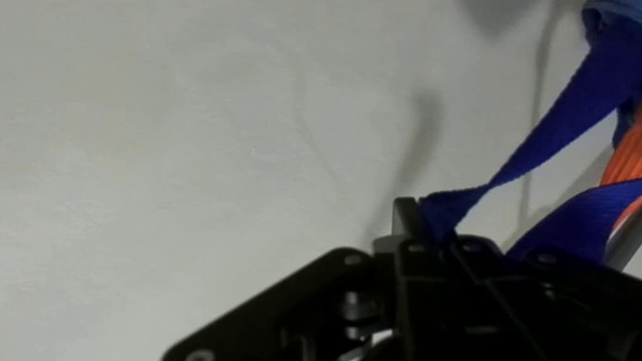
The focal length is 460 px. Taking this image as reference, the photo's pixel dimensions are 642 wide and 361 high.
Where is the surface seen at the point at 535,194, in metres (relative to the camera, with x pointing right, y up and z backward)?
(0.321, -0.021, -0.673)

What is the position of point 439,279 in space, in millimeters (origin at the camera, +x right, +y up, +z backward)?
(27, -23, -104)

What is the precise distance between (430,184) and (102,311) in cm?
40.1

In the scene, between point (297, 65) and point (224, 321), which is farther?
point (297, 65)

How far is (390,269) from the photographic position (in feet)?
0.41

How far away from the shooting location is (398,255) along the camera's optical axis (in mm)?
123

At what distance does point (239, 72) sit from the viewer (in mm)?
524

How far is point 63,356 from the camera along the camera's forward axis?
402mm

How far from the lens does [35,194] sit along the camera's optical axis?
41.9 cm

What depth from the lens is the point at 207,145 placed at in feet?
1.61

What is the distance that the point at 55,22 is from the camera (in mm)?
457

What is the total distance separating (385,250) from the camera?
0.441 ft

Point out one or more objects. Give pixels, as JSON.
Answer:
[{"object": "blue strap", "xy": [569, 108]}]

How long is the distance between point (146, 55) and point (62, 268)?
226mm

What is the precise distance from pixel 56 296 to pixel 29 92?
18.8 centimetres

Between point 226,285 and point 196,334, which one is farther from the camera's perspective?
point 226,285

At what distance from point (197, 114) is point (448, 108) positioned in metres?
0.34

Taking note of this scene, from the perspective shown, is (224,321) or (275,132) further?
(275,132)
